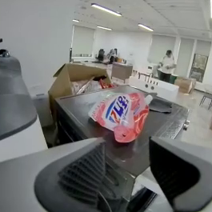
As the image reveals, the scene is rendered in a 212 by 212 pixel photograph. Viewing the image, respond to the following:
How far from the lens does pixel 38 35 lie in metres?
1.119

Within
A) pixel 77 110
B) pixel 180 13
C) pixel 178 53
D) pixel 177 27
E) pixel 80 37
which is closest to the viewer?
pixel 77 110

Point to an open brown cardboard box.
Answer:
(73,78)

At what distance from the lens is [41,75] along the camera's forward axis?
54.45 inches

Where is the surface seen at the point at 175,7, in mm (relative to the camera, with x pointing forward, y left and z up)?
(2209, -1828, 2651)

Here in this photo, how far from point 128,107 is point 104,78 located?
0.990 m

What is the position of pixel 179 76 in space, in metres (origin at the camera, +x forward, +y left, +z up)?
(4.294, -3.052, 1.159)

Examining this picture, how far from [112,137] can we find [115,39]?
537.0cm

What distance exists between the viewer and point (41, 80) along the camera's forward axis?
141.0 cm

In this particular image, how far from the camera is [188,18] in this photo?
105.56 inches

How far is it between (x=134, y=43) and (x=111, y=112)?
4998 mm

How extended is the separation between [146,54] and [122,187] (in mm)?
4964

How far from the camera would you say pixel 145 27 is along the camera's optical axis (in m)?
3.894

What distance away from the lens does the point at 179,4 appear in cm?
195.8

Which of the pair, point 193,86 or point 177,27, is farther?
point 193,86

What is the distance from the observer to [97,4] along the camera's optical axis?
103.17 inches

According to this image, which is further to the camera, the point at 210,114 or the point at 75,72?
the point at 210,114

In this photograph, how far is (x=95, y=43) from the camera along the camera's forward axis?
16.294 feet
